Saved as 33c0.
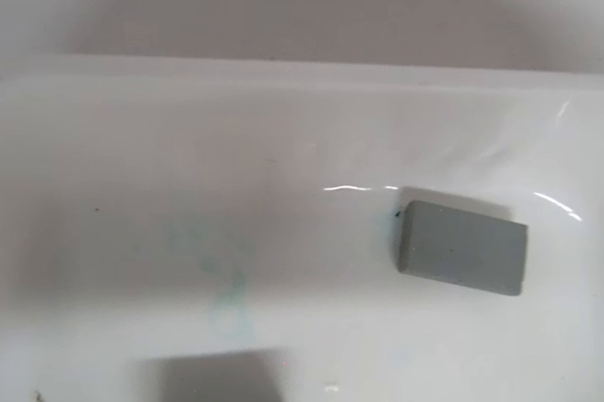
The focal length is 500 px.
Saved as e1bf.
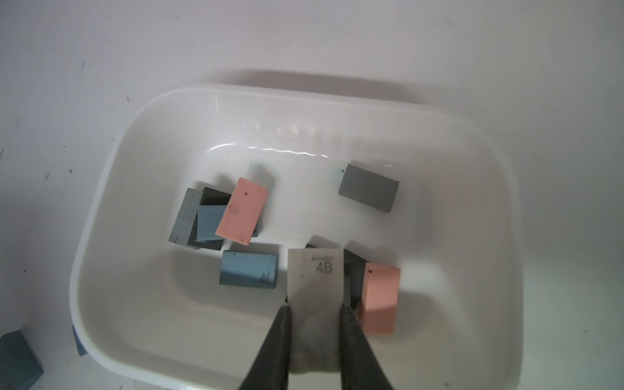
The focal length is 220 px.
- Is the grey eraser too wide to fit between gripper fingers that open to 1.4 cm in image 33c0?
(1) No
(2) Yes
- 2
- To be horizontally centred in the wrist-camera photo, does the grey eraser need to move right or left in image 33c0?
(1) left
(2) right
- 1
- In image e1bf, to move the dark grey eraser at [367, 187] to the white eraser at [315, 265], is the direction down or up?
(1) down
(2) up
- 1
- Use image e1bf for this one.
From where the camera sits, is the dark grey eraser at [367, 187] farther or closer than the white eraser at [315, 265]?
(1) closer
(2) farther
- 2
